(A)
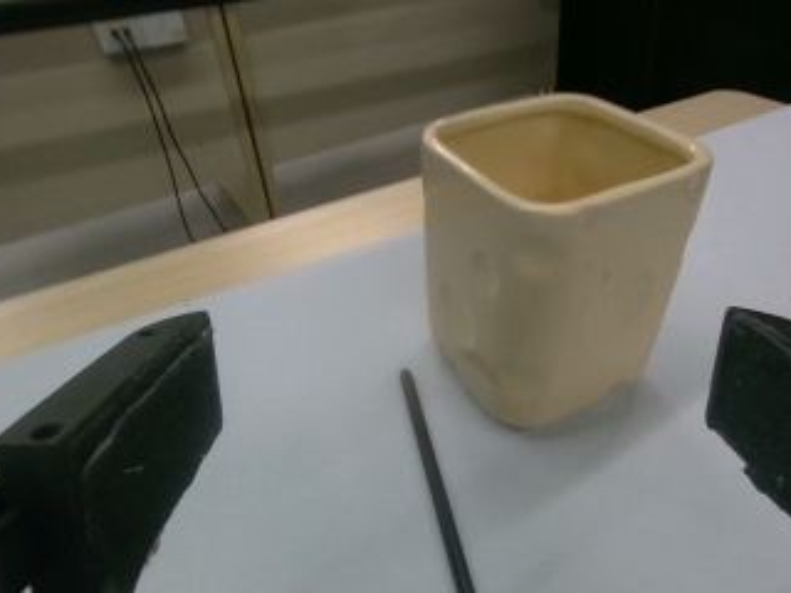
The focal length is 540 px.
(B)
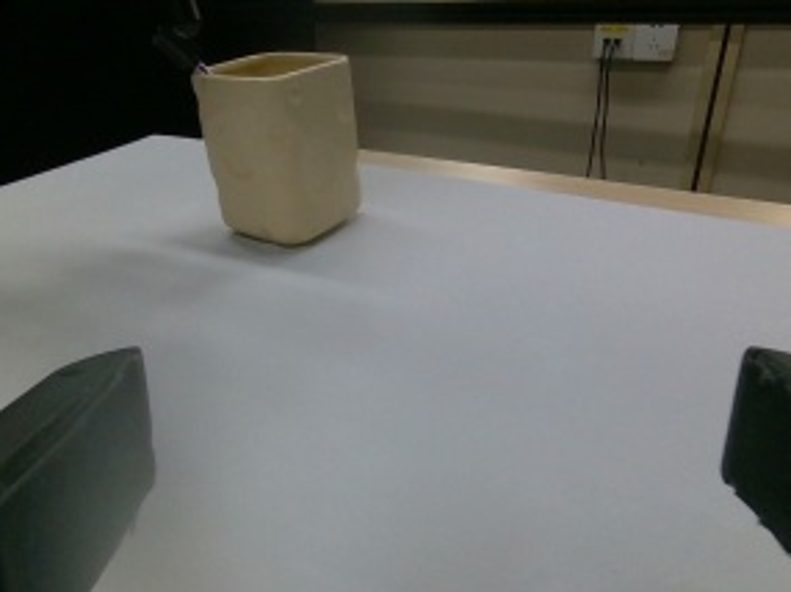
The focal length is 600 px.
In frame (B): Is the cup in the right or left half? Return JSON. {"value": "left"}
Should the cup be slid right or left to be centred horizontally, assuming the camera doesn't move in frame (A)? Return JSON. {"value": "left"}
